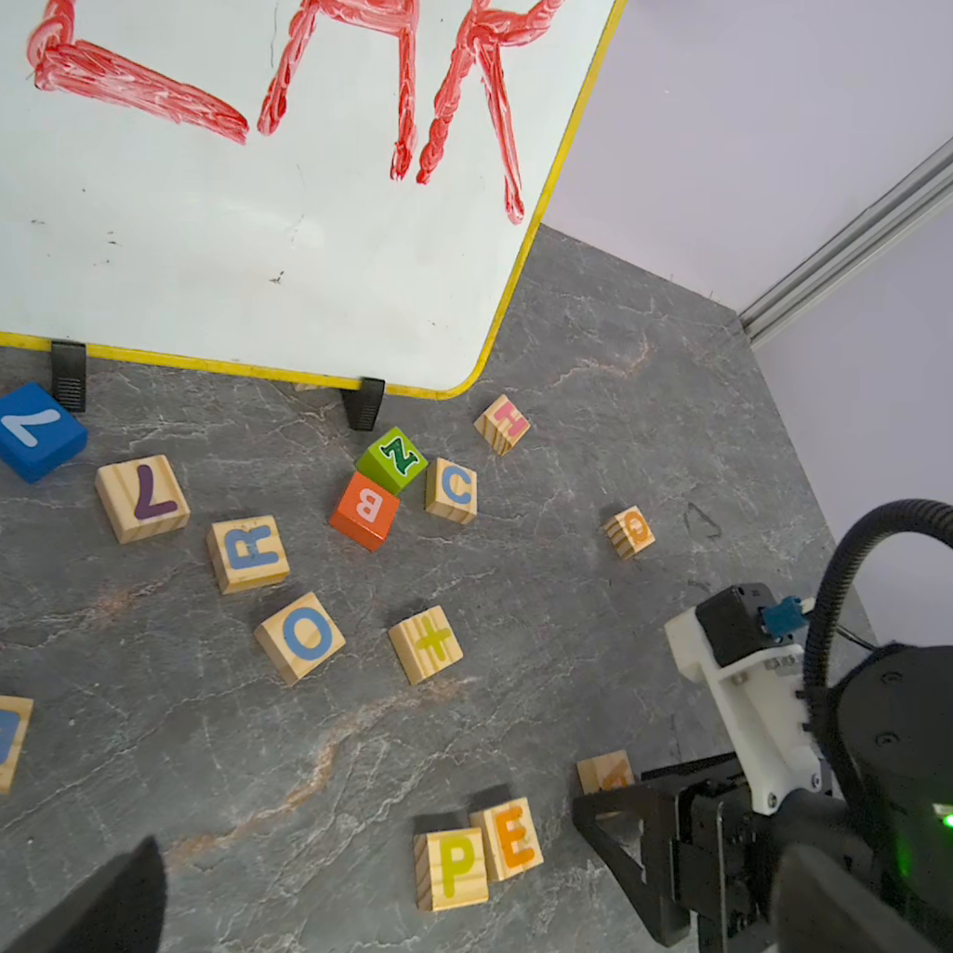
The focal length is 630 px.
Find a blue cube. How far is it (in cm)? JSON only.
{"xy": [30, 431], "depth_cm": 26.8}
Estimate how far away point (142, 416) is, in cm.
31.5
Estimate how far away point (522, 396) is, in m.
0.490
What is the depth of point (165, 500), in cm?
28.9
